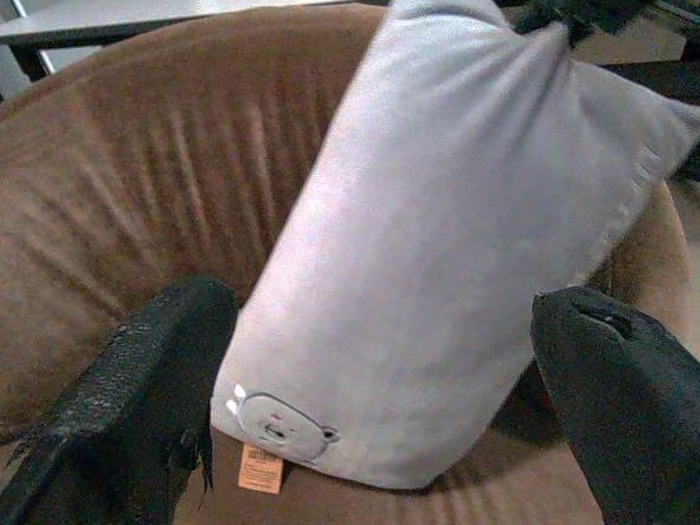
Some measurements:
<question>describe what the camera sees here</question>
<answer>A light grey pillow with a cartoon bear face in one corner leans on a brown plush seat, with dark gripper fingers on both sides.</answer>
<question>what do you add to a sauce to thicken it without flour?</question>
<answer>a cornstarch slurry</answer>
<question>Pixel (355, 331) or the small tag at (260, 468): which one is nearer the camera?</question>
<answer>Going with pixel (355, 331).</answer>
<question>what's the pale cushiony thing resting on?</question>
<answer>a brown plush seat</answer>
<question>Measure pixel (646, 166) to the small tag at (260, 468), straight line.</question>
<answer>Straight line: 42.8 cm.</answer>
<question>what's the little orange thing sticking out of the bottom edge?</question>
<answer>It's a fabric tag sewn into the pillow's seam.</answer>
